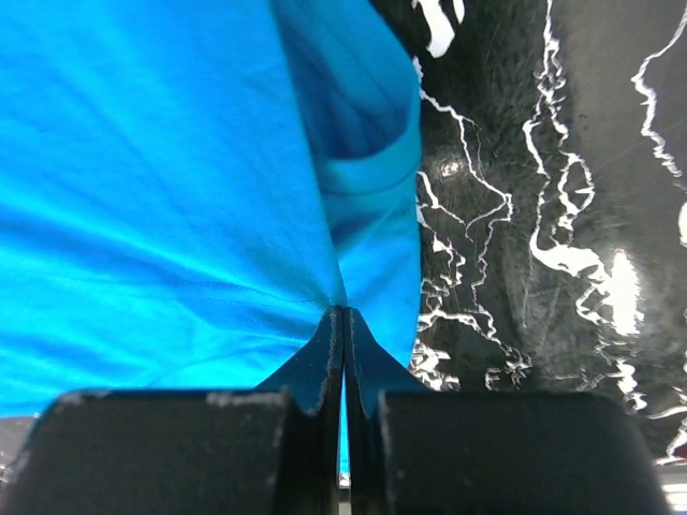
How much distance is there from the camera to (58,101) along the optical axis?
144mm

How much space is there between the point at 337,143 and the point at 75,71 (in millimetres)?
89

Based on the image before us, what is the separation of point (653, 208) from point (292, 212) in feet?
0.456

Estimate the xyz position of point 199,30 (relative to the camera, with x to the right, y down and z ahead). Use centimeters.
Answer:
(-4.4, -6.8, 12.3)

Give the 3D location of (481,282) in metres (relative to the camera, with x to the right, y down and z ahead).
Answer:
(0.062, 0.010, 0.194)

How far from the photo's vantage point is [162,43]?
12.6 cm

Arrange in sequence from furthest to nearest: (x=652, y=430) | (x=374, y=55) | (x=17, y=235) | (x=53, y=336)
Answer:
(x=652, y=430), (x=53, y=336), (x=17, y=235), (x=374, y=55)

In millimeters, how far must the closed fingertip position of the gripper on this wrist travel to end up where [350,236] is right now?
38

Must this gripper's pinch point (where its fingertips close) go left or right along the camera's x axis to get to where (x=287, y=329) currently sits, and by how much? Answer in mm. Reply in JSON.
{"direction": "left", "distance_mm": 28}

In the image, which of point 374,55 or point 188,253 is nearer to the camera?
point 374,55

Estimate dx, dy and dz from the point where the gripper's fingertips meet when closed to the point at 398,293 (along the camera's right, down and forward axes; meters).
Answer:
(0.026, -0.005, 0.050)

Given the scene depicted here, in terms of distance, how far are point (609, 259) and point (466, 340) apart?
0.261ft

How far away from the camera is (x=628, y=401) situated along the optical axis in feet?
0.828

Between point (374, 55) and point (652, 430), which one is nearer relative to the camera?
point (374, 55)

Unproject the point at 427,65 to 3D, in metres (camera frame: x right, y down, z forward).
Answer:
(0.025, -0.062, 0.132)

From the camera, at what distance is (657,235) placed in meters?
0.168

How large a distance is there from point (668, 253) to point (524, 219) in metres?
0.065

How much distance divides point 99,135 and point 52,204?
4.5 cm

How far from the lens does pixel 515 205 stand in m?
0.164

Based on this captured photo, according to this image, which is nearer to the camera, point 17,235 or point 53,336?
point 17,235

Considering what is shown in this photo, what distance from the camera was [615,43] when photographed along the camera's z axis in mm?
123

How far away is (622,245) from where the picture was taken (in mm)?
173

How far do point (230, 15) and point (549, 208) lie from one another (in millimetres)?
131

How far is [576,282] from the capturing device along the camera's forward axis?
0.189 metres

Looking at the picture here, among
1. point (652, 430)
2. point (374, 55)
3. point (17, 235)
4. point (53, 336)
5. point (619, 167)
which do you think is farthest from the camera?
point (652, 430)

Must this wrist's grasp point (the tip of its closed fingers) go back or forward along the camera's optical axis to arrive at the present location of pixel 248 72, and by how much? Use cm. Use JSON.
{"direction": "back", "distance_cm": 1.8}

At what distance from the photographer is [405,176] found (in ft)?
0.506
